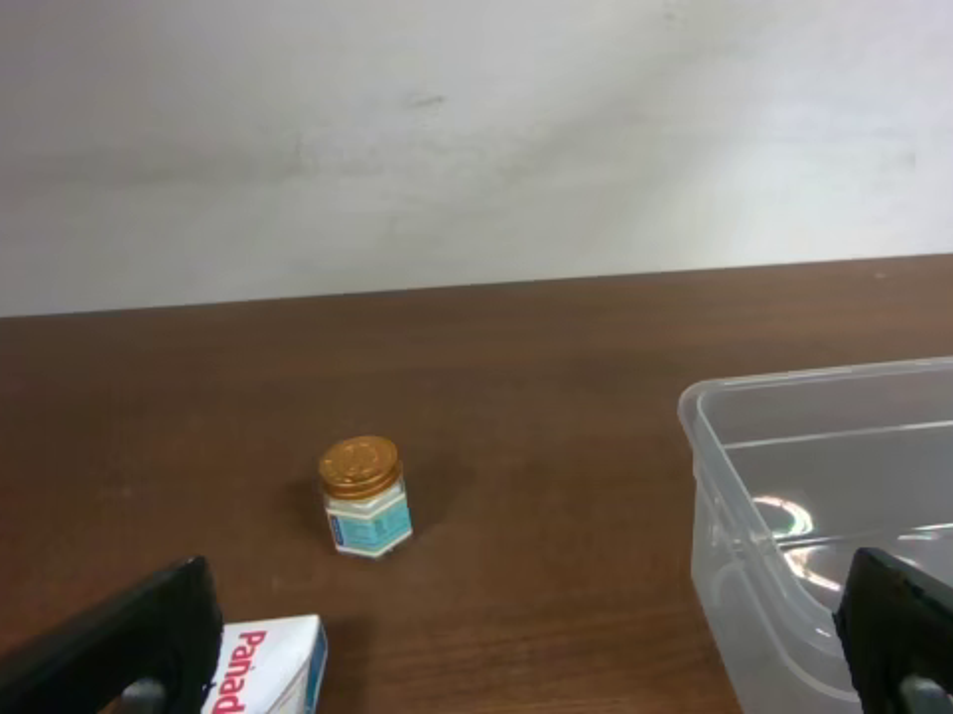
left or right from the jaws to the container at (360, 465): left
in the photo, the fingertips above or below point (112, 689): above
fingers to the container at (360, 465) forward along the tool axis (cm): 18.4
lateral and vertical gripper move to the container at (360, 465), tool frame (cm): 8.4 to the left, then 11.0 down
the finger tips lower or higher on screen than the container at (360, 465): lower
